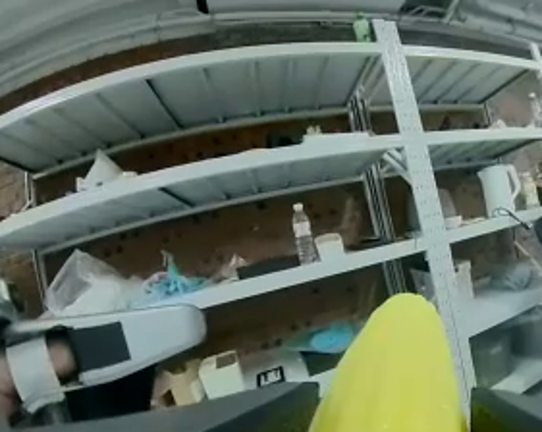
point (218, 149) or point (514, 365) nearer camera - Point (514, 365).
depth at point (261, 10) - 1.68 metres.
sensor-to-point (220, 311) distance - 1.58 metres.
point (537, 213) camera depth - 0.96 metres.
viewer distance to point (438, 112) - 1.65 metres.
